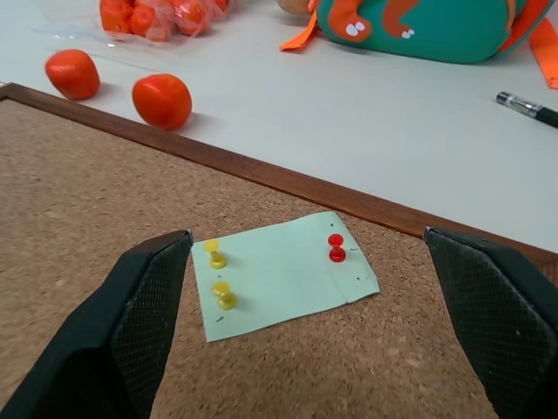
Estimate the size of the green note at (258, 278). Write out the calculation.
Real size ~ 7.5 cm
Edges: (198, 293), (363, 253)
Size in pixels = sqrt((363 - 198)**2 + (293 - 253)**2) = 170 px
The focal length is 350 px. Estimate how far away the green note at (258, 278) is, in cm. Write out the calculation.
Depth = focal length * real size / size in pixels = 350 * 7.5 / 170 = 15.4 cm
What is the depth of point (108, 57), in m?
0.357
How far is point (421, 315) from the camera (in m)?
0.136
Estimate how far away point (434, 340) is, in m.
0.128
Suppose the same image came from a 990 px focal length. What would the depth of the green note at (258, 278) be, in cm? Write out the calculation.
Depth = focal length * real size / size in pixels = 990 * 7.5 / 170 = 43.7 cm
